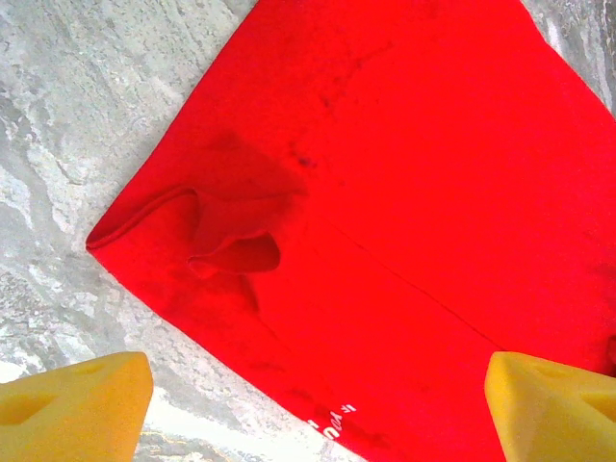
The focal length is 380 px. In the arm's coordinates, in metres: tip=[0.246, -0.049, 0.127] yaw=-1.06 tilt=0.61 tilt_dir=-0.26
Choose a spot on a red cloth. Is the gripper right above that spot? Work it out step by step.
Red cloth: at (371, 207)
Spot straight below the gripper: (222, 296)
Gap right in the picture ≈ 0.090 m
Gap up in the picture ≈ 0.047 m
Picture right, in the arm's axes = (cos(yaw), sin(yaw)) = (cos(-1.06), sin(-1.06)) = (0.489, -0.872)
Picture up, in the arm's axes = (-sin(yaw), cos(yaw)) = (0.872, 0.489)
Move = gap right · picture right + gap up · picture up = 0.090 · (0.489, -0.872) + 0.047 · (0.872, 0.489) = (0.085, -0.055) m
Target = tip + move = (0.246, -0.049) + (0.085, -0.055) = (0.331, -0.104) m
Length of the move = √(0.085² + (-0.055)²) = 0.101 m
Lined up (within 0.02 m)? 0.101 ≥ 0.02, so no
